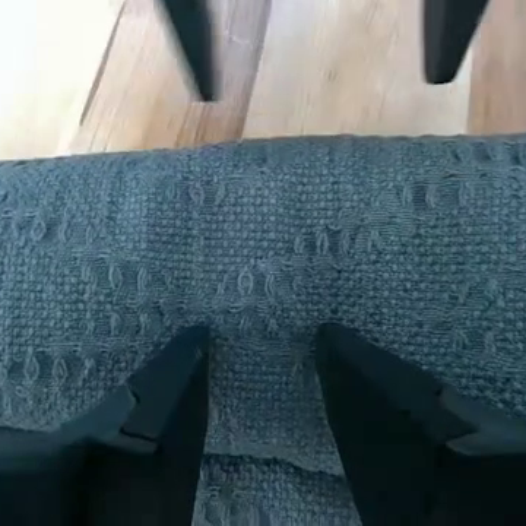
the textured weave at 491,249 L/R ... right
